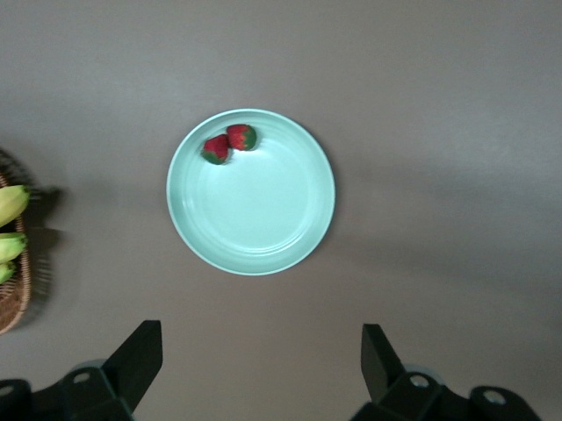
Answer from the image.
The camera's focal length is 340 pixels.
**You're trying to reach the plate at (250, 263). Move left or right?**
left

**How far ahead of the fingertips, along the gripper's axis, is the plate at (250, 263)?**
approximately 26.4 centimeters

